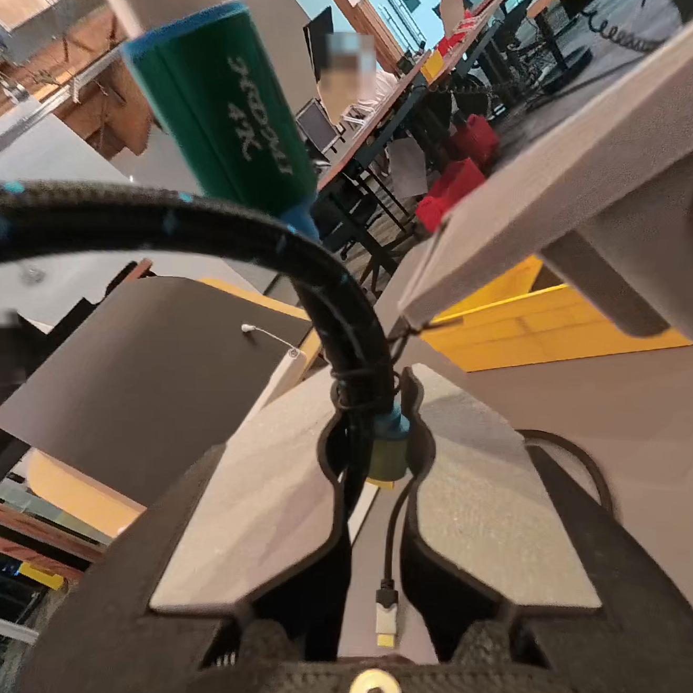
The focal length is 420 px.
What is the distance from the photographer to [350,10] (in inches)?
168.87

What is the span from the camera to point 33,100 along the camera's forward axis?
14.271 feet

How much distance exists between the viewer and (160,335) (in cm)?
59.7

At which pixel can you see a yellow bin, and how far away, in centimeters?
[529, 321], 39.2 centimeters

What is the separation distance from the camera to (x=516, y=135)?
343.1 centimetres

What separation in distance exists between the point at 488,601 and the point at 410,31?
6.46 metres

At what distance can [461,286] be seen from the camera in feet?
0.29

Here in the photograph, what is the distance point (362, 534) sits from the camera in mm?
477

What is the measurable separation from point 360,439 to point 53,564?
2.23m

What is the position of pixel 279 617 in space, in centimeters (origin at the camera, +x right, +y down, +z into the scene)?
(-1.0, 4.3, 6.2)

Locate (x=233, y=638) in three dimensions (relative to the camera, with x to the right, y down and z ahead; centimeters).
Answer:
(-1.6, 4.3, 5.8)

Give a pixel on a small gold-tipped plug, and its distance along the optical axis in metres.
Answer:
[386,621], 0.346 metres

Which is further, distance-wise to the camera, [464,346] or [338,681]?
[464,346]

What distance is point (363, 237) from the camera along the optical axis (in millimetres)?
2865

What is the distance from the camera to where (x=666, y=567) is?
0.23m

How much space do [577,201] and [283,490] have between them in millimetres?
76

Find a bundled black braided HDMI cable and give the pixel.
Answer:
[147, 214]
